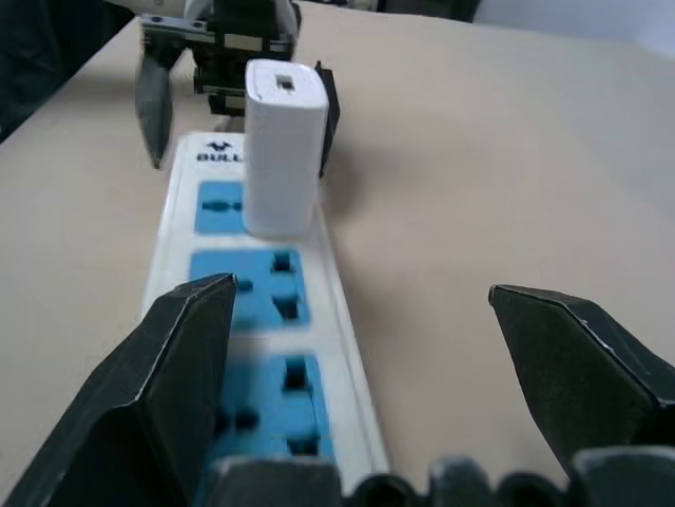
[request] Does the width of the white charger @ (287, 99) exceed 6 centimeters?
[reply] no
[request] Need the white charger @ (287, 99)'s length.
[reply] 6.1 centimeters
